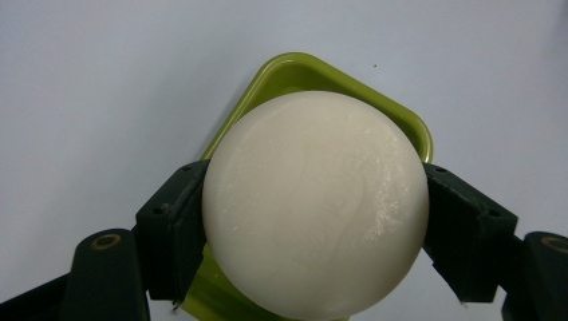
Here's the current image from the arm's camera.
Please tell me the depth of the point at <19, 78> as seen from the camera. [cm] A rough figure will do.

Depth: 18 centimeters.

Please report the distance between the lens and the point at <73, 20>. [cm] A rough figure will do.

Roughly 19 centimeters from the viewpoint.

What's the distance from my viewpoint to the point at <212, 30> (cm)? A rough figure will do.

It's 19 centimeters away.

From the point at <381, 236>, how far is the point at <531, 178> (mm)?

I'd say 158 millimeters.

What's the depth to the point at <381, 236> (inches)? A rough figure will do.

The camera is 3 inches from the point at <381, 236>.

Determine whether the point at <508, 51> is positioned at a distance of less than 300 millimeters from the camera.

yep

